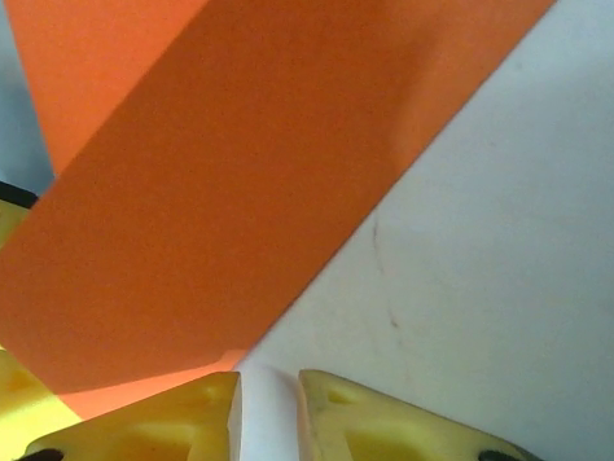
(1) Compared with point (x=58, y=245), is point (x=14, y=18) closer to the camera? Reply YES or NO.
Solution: NO.
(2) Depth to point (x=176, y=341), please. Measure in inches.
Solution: 3.7
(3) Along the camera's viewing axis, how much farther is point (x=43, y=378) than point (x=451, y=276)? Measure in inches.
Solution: 1.1
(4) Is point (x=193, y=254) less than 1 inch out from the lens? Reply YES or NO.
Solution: NO.
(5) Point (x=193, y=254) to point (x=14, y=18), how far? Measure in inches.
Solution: 3.6
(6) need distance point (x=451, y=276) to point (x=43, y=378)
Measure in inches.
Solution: 3.1
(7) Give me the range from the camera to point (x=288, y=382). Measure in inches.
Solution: 3.9
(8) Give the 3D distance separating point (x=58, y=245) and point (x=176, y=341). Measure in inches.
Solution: 1.1
